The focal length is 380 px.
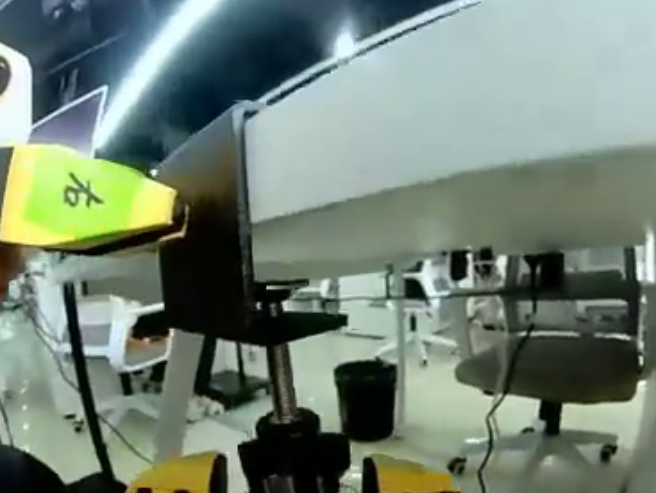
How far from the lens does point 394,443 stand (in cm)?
132.1

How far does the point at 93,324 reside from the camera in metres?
1.290

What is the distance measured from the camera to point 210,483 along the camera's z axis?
7.7cm

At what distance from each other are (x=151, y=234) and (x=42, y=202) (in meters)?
0.032

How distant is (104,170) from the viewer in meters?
0.081

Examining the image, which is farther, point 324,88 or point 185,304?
point 185,304

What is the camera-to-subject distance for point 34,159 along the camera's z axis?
7.5cm

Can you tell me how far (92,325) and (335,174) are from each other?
1.582 meters

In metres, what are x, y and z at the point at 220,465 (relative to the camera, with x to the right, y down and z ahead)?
(-0.029, 0.060, 0.088)

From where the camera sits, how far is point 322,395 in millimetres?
1939

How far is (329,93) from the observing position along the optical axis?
2.48 inches

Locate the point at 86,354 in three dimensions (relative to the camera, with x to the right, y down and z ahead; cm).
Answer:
(-96.8, 42.7, 124.9)

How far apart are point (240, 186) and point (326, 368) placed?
2.494m

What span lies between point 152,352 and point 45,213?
1.590 m

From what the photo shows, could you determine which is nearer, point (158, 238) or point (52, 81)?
point (158, 238)

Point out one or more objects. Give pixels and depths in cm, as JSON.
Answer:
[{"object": "black metal C-shaped fixture", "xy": [218, 234], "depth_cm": 8.4}, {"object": "pale grey desk", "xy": [549, 88], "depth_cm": 3.7}]

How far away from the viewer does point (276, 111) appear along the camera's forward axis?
0.241ft
